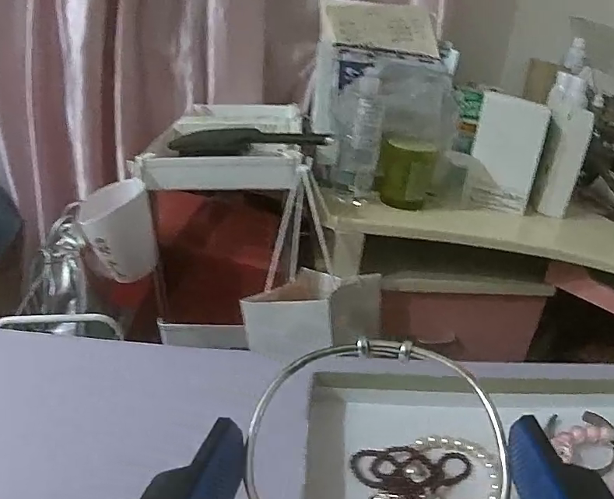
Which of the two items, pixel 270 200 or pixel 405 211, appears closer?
pixel 405 211

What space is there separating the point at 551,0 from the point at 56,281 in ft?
3.700

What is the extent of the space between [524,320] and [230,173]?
0.540 metres

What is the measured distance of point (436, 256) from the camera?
2.440ft

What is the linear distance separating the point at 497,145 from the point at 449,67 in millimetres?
165

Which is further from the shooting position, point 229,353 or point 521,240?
point 521,240

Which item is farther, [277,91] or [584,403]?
[277,91]

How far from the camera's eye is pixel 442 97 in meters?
0.690

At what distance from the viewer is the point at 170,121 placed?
0.949 m

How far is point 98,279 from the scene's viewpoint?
0.732 metres

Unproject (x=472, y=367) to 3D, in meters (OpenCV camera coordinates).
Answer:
(0.136, 0.097, 0.369)

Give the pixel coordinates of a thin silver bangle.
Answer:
[375,469]

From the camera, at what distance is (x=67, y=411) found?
31.5cm

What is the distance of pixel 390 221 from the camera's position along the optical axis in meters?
0.660

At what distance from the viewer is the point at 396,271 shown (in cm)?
71.5

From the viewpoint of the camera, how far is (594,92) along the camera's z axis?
32.38 inches

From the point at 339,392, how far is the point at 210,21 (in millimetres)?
752

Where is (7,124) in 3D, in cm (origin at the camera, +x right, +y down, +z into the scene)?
(-65.7, -28.7, 86.8)
